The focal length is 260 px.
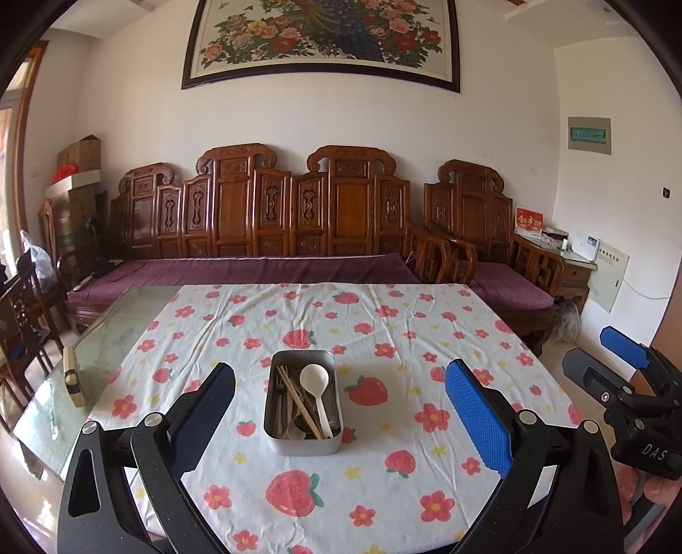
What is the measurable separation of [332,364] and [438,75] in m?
1.774

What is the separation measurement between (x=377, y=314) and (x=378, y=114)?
1255 millimetres

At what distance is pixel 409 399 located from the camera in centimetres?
46.8

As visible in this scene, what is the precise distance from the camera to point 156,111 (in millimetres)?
1130

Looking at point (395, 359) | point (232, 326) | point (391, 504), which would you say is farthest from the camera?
point (232, 326)

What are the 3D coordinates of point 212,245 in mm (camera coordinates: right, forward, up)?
(-778, 1449, 271)

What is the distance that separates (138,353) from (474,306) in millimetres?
1020

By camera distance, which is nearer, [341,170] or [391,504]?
[391,504]

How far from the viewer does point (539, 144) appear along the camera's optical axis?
134.9 centimetres

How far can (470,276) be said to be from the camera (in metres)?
1.028

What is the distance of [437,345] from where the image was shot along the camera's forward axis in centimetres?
62.5

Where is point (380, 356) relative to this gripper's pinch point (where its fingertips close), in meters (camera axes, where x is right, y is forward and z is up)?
(0.093, 0.457, -0.117)

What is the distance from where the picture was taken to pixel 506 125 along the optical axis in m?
1.307

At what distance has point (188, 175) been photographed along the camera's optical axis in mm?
1361

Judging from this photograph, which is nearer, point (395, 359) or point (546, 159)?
point (395, 359)

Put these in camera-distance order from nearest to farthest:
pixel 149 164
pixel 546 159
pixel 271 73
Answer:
pixel 271 73, pixel 149 164, pixel 546 159

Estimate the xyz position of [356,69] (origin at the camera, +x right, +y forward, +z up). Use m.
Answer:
(0.095, 1.156, 1.323)

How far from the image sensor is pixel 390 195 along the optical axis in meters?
1.457

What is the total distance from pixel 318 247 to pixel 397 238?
470mm

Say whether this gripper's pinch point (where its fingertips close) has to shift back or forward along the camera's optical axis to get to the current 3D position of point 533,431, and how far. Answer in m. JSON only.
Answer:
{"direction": "back", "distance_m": 0.075}

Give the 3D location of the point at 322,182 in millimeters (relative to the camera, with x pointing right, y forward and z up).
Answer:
(-108, 1419, 621)

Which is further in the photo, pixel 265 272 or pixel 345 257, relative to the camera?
pixel 345 257

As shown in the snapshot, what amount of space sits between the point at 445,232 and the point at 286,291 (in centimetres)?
113.0

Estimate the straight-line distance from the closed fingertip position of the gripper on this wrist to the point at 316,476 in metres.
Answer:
0.313

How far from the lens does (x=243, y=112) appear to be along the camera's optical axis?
1.241m

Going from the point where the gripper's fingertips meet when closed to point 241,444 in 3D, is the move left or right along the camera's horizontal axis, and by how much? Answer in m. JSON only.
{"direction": "left", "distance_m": 0.163}

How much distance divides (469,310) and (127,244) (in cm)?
206.4
